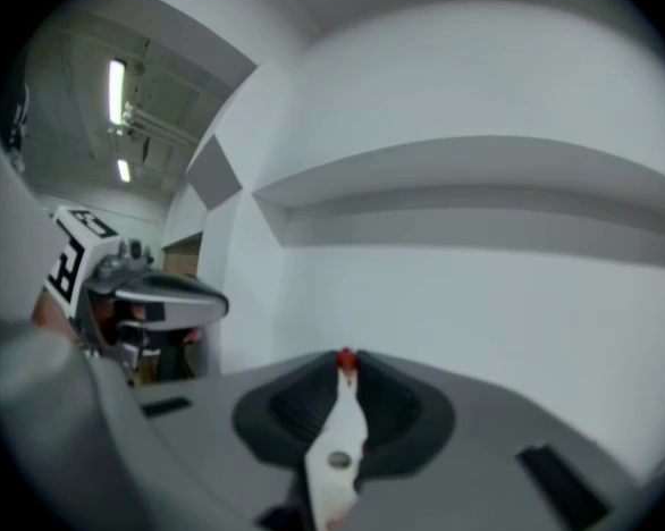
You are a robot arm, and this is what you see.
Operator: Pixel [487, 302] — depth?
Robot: about 0.262 meters
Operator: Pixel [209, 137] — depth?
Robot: about 0.420 meters
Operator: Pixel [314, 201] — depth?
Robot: about 0.550 meters
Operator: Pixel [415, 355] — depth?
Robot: about 0.329 meters
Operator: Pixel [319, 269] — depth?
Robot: about 0.517 meters
